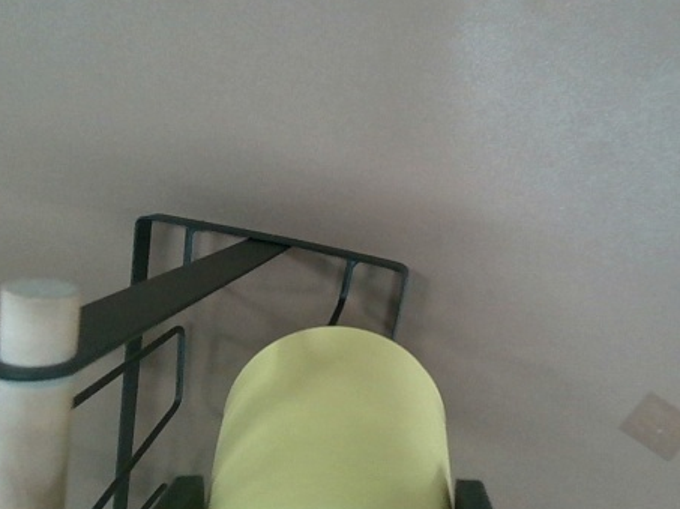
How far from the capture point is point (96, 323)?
0.13m

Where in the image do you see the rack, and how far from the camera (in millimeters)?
[264, 252], 254 millimeters

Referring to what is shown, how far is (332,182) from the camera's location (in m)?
0.27

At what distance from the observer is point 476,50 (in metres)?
0.25

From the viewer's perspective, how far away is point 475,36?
0.825 ft

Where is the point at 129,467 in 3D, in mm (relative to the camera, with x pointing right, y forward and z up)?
(-112, 307, -114)

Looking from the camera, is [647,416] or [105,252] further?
[105,252]

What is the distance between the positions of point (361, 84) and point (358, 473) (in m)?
0.19

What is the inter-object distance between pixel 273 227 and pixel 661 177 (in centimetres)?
17.5

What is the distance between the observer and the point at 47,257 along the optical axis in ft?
1.00

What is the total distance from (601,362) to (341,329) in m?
0.15

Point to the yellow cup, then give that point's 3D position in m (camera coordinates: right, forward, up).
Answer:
[330,449], at (-0.002, 0.127, -0.044)

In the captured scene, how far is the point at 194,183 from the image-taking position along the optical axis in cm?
28.4

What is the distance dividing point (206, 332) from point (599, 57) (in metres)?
0.22

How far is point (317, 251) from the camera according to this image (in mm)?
274

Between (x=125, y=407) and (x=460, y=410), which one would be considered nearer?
(x=460, y=410)

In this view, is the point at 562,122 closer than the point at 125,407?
Yes

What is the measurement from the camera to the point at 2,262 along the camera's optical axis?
0.31m

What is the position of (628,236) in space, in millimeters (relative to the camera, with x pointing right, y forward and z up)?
(128, 252, 8)
